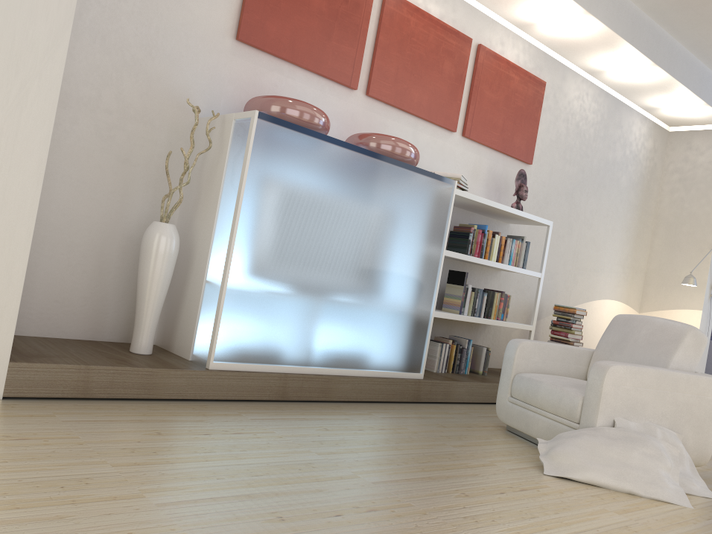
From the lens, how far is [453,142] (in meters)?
5.52

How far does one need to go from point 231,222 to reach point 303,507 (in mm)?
1771

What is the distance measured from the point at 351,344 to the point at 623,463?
5.49 feet

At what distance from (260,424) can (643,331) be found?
7.91ft

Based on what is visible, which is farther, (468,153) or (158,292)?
(468,153)

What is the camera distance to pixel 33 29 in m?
2.74

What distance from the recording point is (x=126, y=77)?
371 cm

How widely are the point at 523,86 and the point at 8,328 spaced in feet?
15.7

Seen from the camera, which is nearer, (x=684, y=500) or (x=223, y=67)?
(x=684, y=500)

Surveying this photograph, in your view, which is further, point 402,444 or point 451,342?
point 451,342

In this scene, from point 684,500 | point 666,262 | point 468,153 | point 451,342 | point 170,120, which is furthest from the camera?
point 666,262

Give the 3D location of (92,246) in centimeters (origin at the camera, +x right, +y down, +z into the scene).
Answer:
(-147, -12, 369)

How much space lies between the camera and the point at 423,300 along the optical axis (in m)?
4.49

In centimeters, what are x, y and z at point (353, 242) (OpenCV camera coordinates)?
(-2, -15, 403)

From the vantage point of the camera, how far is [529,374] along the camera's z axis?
405 centimetres

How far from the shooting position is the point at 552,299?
674 cm

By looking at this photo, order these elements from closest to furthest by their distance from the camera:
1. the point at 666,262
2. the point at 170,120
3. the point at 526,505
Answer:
1. the point at 526,505
2. the point at 170,120
3. the point at 666,262

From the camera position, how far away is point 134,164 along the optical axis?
3.79m

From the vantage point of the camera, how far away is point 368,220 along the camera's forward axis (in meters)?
4.09

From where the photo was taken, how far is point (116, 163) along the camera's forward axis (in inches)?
147

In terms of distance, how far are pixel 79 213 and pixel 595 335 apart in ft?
18.7

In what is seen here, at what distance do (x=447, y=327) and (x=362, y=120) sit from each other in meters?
1.96

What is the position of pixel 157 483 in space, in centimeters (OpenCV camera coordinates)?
(-65, 71, 216)
